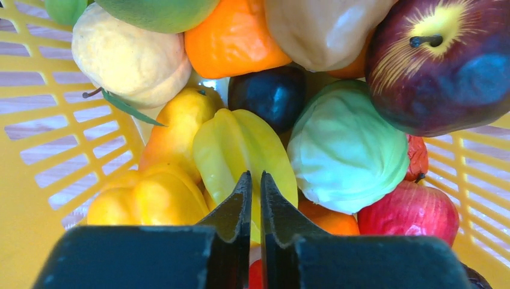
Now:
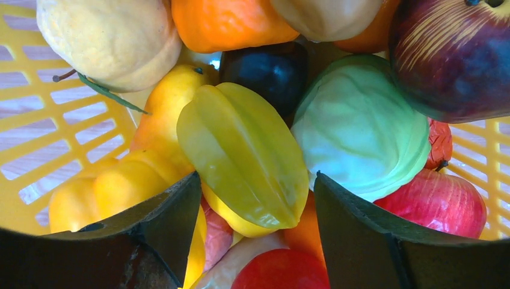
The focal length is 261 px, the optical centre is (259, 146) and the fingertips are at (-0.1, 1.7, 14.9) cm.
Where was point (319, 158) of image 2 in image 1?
[315, 168]
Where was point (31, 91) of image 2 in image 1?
[58, 110]
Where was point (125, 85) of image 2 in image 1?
[145, 100]
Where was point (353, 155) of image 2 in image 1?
[345, 165]
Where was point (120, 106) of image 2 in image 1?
[132, 124]
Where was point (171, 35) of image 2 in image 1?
[185, 58]
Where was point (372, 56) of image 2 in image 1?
[356, 82]
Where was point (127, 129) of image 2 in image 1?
[135, 145]
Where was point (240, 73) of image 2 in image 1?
[247, 95]
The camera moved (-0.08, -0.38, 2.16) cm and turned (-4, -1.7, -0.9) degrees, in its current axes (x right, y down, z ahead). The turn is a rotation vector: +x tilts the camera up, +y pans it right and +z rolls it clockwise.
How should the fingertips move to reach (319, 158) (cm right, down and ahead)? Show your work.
Match in image 1: (315, 168)
Lens distortion: small
Without the rotation = (315, 168) rotated by (4, 1.7, 0.9) degrees = (323, 151)
Parallax in y = 151 − 158 = -7 px, too small to triangulate
Depth by eye ≈ 15.1 cm
Right of the camera = (x − centre x) × depth / focal length = (319 − 259) × 15.1 / 261 = 3.5 cm
Down from the camera = (y − centre y) × depth / focal length = (158 − 146) × 15.1 / 261 = 0.7 cm
Offset = (right, down, depth) − fingertips = (3.5, 0.7, 15.1) − (-0.1, 1.7, 14.9) = (3.6, -1.0, 0.2) cm
Is that point where the fingertips would close? maybe
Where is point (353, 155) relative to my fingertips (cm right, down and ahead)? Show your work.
Match in image 1: (345, 165)
Lens distortion: small
Without the rotation = (345, 165) rotated by (4, 1.7, 0.9) degrees = (353, 148)
Parallax in y = 148 − 155 = -7 px, too small to triangulate
Depth by eye ≈ 14.1 cm
Right of the camera = (x − centre x) × depth / focal length = (353 − 259) × 14.1 / 261 = 5.1 cm
Down from the camera = (y − centre y) × depth / focal length = (155 − 146) × 14.1 / 261 = 0.5 cm
Offset = (right, down, depth) − fingertips = (5.1, 0.5, 14.1) − (-0.1, 1.7, 14.9) = (5.2, -1.2, -0.8) cm
Is that point where the fingertips would close? no
